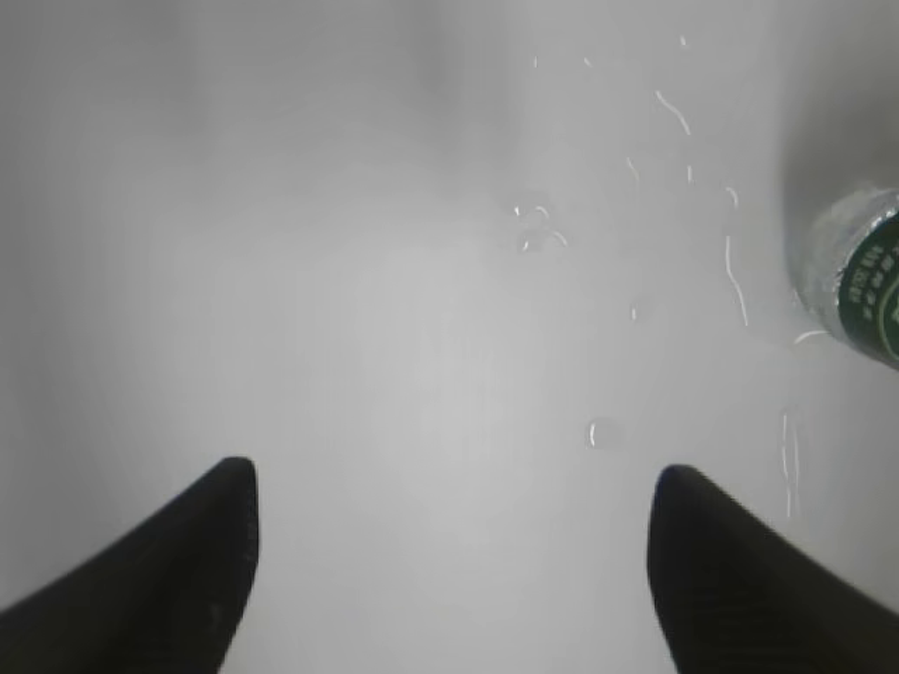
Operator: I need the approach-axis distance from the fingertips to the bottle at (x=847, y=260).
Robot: Around 10.8cm forward.
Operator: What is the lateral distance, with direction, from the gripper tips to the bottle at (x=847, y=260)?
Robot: That's 11.9cm to the right.
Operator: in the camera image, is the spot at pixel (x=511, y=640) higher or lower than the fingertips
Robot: In the camera image, the spot at pixel (x=511, y=640) appears lower than the fingertips.
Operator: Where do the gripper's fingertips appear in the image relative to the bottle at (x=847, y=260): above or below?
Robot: In the image, the gripper's fingertips are below the bottle at (x=847, y=260).
